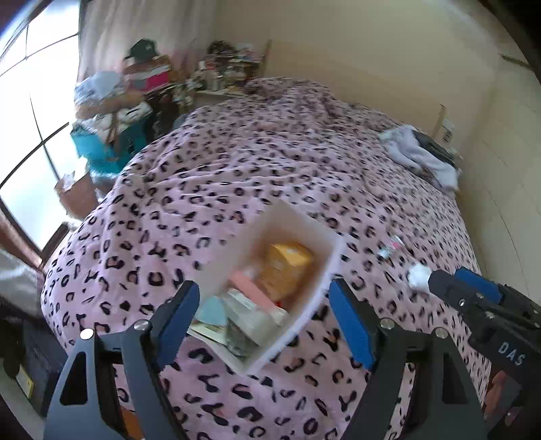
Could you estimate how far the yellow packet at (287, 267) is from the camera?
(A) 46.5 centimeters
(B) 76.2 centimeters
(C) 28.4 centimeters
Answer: C
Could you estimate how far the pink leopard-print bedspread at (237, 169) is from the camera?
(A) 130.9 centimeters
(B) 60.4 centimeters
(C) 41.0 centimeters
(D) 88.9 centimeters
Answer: B
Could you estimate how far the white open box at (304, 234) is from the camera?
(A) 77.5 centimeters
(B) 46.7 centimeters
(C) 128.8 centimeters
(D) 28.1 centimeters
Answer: D
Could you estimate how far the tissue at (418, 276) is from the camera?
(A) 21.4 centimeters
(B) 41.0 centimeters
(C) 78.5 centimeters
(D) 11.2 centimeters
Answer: B
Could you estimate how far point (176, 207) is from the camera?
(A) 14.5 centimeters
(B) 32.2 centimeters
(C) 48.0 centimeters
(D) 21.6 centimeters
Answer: C
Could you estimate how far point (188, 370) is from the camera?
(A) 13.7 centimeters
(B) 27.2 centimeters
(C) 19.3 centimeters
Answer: B
